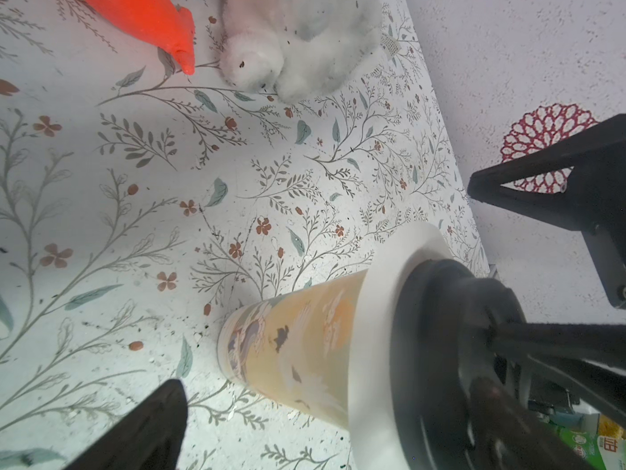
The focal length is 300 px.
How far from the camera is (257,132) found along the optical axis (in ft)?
1.004

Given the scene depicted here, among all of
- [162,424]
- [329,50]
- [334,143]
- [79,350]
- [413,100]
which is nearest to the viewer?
[162,424]

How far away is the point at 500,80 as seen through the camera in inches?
22.80

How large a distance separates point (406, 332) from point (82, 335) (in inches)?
7.70

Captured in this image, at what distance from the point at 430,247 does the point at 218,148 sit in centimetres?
21.3

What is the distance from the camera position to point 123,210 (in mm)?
219

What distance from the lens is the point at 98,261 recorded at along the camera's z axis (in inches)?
8.11

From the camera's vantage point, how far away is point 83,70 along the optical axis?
0.217 meters

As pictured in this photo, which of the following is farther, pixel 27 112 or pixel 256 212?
pixel 256 212

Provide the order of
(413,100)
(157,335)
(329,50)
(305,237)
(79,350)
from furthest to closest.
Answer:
(413,100) > (305,237) > (329,50) > (157,335) > (79,350)

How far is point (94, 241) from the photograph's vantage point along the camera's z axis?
0.206 meters

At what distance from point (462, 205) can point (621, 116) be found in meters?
0.530

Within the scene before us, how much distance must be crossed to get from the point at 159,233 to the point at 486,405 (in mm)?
225

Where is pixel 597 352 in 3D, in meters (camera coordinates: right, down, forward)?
(0.097, 0.037, 0.096)

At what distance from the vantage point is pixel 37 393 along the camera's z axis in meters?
0.179

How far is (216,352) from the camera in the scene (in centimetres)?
24.3

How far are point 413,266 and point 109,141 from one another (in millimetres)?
220

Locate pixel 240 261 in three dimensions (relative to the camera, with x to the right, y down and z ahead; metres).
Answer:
(-0.062, 0.021, 0.270)

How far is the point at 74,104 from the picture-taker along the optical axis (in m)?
0.211

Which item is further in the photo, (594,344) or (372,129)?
(372,129)

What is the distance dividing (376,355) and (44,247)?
203mm

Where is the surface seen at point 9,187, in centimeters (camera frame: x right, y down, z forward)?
(-17.3, -2.6, 18.5)

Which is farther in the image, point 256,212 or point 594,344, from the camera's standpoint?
point 256,212
